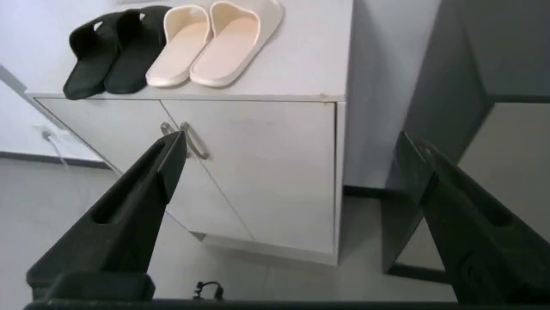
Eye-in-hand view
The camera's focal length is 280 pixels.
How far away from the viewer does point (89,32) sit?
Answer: 0.526 m
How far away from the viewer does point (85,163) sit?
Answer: 1.327 m
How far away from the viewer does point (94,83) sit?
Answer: 0.479 m
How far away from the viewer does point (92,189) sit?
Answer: 1.269 m
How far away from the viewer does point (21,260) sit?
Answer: 1.193 m
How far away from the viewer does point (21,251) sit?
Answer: 1.208 m
